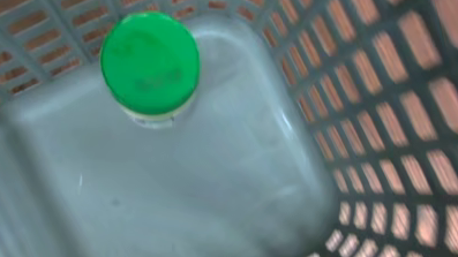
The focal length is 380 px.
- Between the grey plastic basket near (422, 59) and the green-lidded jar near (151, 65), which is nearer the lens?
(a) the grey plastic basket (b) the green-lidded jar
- (a)
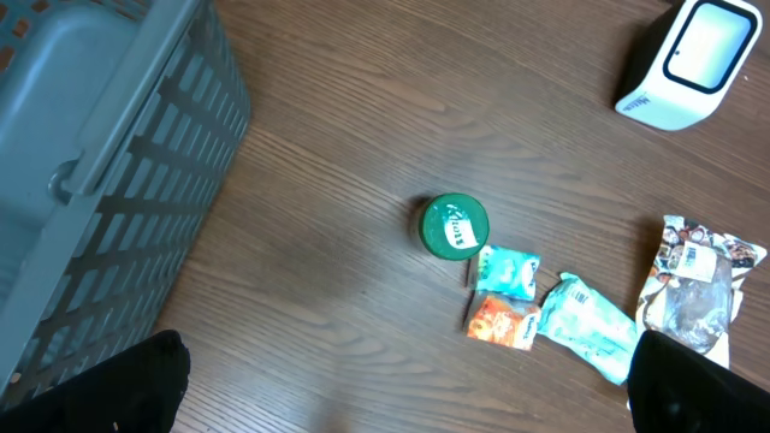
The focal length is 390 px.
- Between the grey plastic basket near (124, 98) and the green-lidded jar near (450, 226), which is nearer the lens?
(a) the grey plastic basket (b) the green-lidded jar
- (a)
